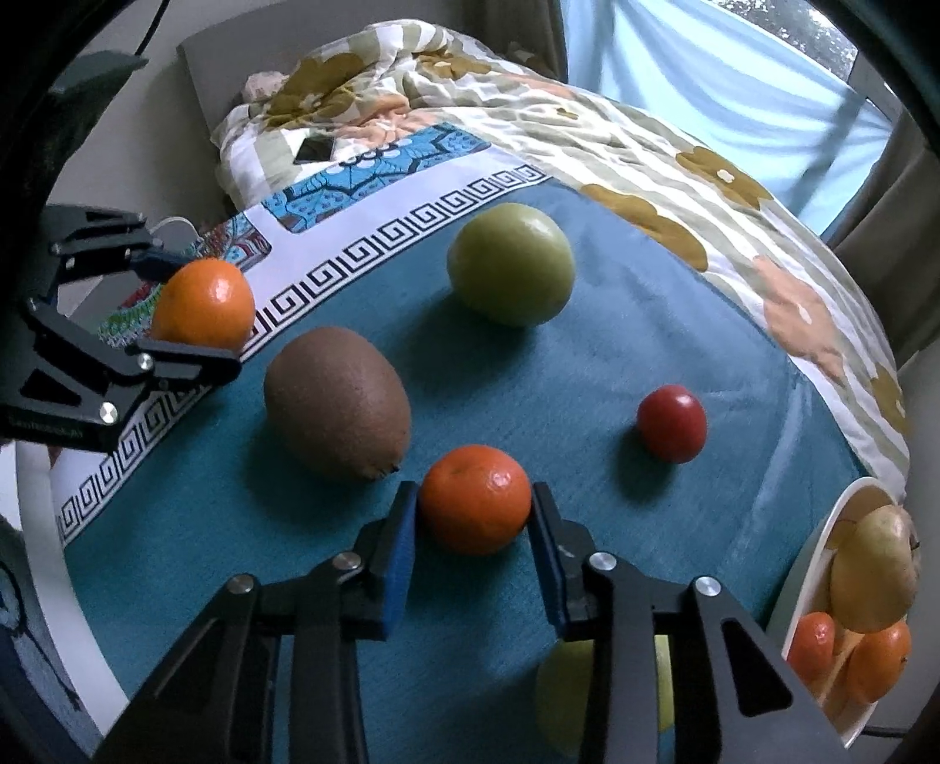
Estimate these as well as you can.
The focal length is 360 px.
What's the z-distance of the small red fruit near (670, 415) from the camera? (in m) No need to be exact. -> Somewhere near 0.13 meters.
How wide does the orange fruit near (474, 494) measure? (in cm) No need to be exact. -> Just about 3 centimeters.
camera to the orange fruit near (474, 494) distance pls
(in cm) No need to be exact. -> 10 centimeters.
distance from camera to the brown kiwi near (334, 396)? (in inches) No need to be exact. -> I'd estimate 4 inches.
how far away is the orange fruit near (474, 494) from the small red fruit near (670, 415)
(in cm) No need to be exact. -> Roughly 8 centimeters.
